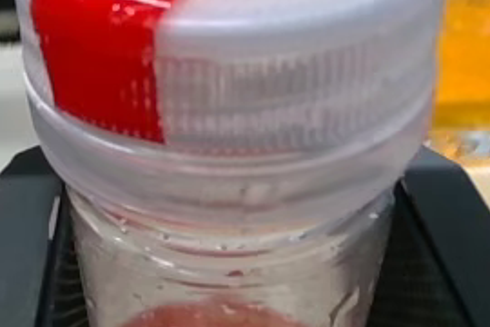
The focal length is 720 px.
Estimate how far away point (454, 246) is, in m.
0.066
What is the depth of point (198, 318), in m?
0.072
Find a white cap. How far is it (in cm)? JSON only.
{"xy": [284, 73], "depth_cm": 5.4}
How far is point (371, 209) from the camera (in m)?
0.068
